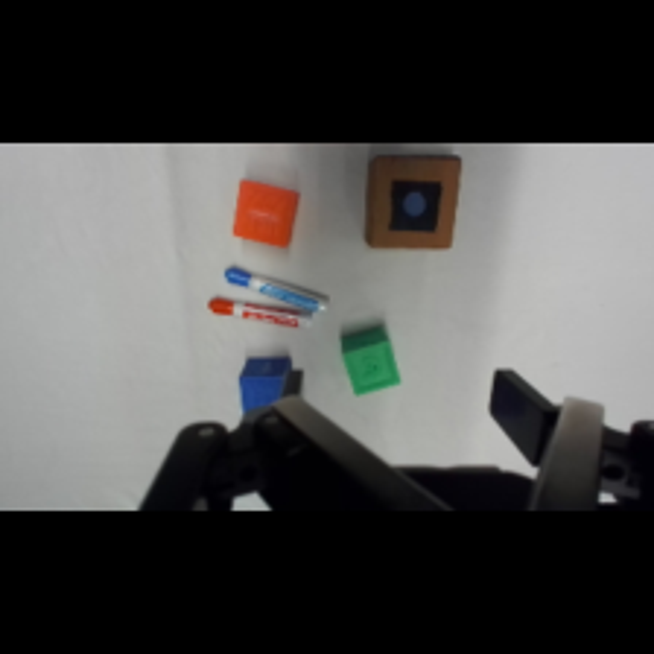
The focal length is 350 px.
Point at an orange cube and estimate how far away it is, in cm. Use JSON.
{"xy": [264, 214], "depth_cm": 35.4}
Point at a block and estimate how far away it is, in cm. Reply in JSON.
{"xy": [369, 354], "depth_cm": 40.9}
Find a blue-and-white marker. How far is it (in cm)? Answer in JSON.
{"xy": [302, 299], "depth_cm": 42.3}
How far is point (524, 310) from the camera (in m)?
0.443
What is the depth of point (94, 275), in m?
0.420
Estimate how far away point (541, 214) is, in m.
0.406
